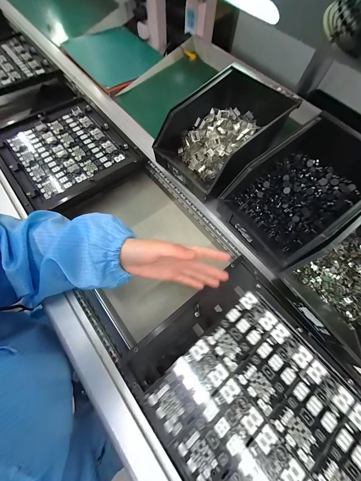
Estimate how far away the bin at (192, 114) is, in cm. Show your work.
Opposite edges: (174, 177), (270, 85)
Real span ≈ 26.6 cm
Span in the image = √((270 - 174)² + (177 - 85)²) = 133 px
Focal length ≈ 180 px
Distance from the camera = focal length · real span / span in the image = 180 · 26.6 / 133 = 36.0 cm
